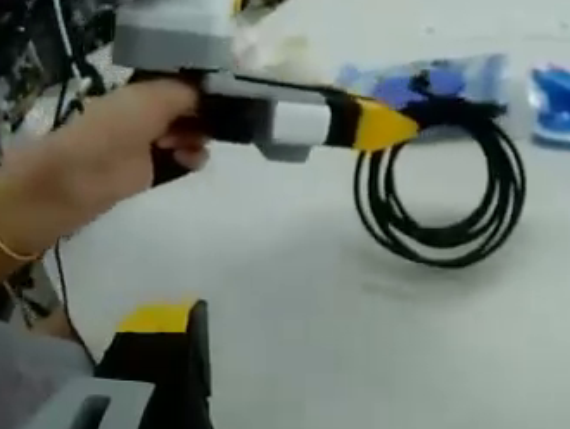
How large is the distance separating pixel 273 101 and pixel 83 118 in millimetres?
103

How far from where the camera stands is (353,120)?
189 mm

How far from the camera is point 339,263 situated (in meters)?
0.285

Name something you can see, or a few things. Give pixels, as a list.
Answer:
- coiled black cable (441, 191)

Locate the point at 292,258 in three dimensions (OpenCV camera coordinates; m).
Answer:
(0.006, 0.037, 0.311)

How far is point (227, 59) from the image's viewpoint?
0.175 m

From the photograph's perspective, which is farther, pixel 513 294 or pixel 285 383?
pixel 285 383

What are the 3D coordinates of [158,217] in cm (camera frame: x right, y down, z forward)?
(-16.6, 0.9, 45.7)

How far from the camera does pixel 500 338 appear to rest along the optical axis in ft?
0.614

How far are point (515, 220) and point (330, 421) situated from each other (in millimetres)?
176

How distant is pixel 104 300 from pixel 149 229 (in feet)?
0.361

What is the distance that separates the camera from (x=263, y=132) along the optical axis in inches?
7.08

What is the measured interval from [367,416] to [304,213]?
7.39 inches

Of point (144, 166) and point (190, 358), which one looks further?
point (144, 166)

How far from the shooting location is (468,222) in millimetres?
209

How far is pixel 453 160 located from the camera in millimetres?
288

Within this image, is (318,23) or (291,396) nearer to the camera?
(291,396)

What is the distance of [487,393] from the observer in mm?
172
